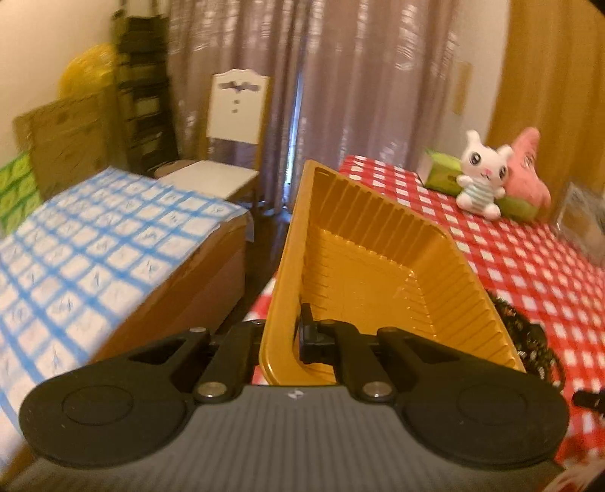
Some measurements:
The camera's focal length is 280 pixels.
distance from camera to point [250, 199]? Use centimetres. Leave out the unit.
=> 155.8
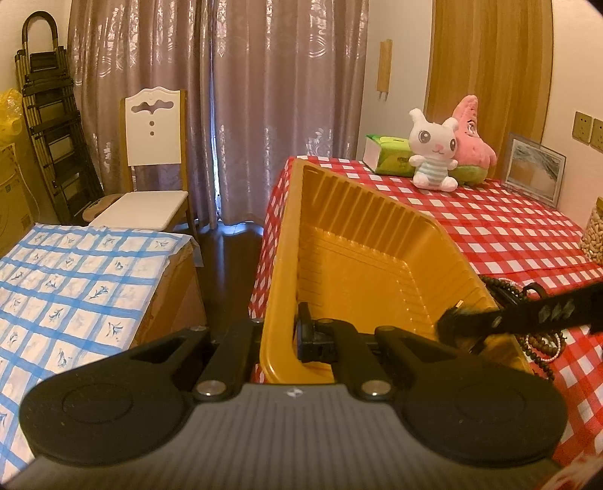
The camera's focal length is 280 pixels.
distance from camera to point [265, 348]? Use centimetres. Leave out the unit.
=> 9.5
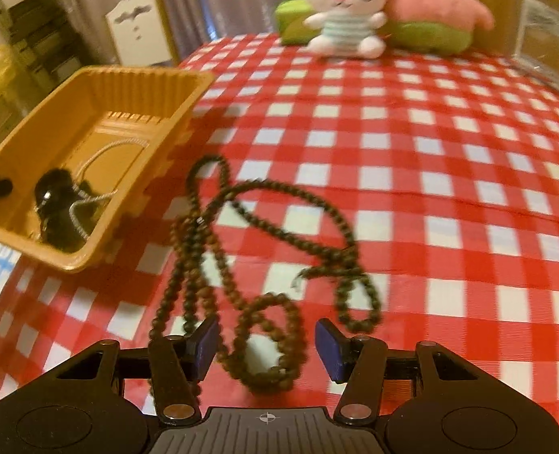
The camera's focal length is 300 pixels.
distance from camera to point [497, 159]? Use centimetres. Leave out the unit.
=> 23.6
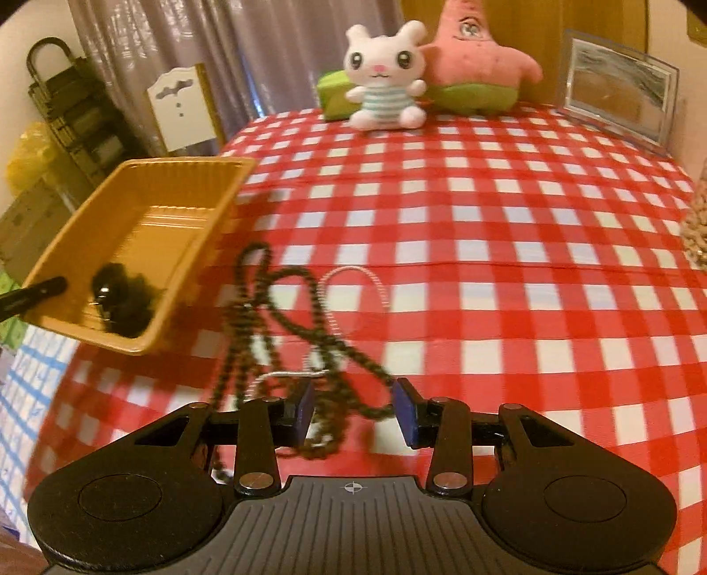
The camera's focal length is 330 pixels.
distance from camera to point [468, 279]? Use centimetres. Leave out the unit.
=> 25.1
